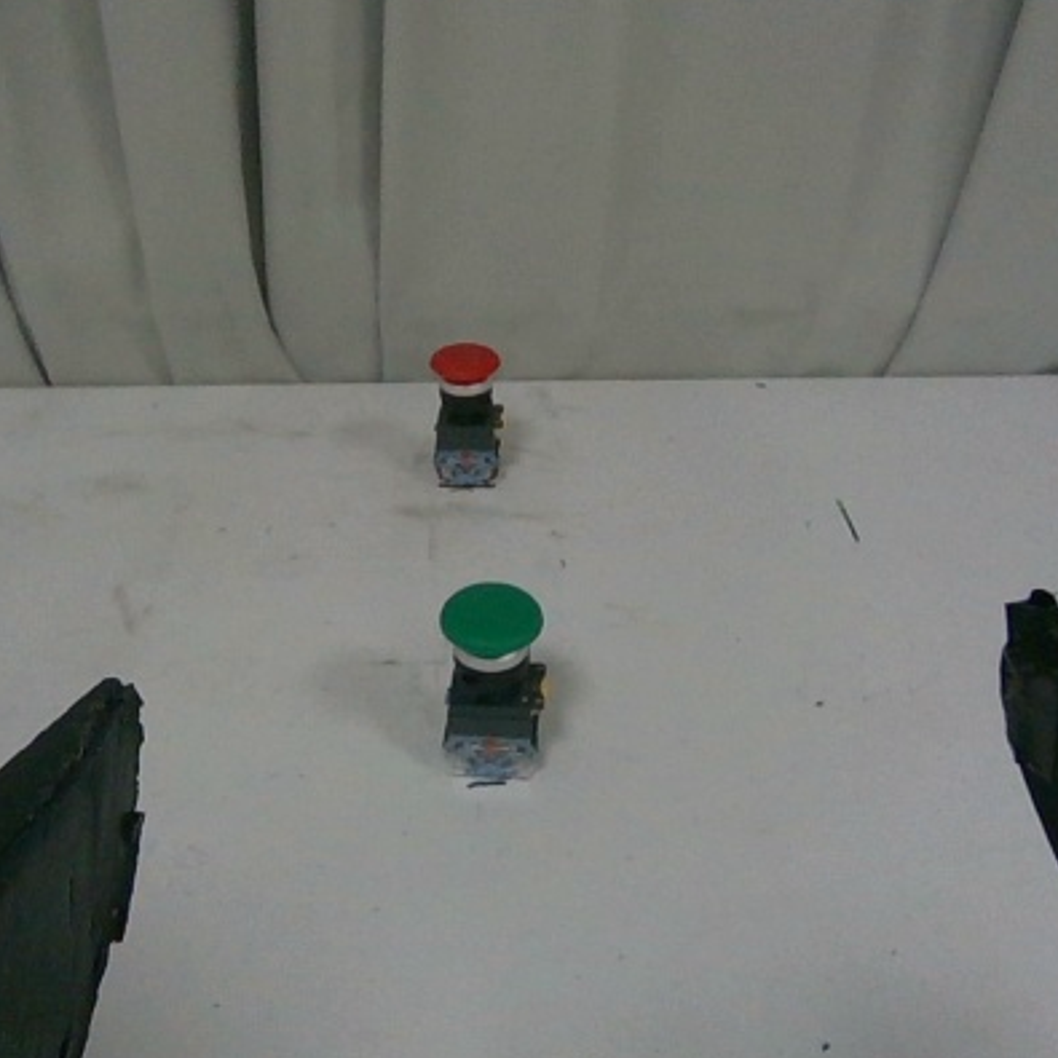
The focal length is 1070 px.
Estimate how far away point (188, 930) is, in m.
0.370
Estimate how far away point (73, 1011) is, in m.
0.087
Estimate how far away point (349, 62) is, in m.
0.579
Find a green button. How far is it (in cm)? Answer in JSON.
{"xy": [488, 620], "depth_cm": 39.5}
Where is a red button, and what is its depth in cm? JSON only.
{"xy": [464, 362], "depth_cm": 57.7}
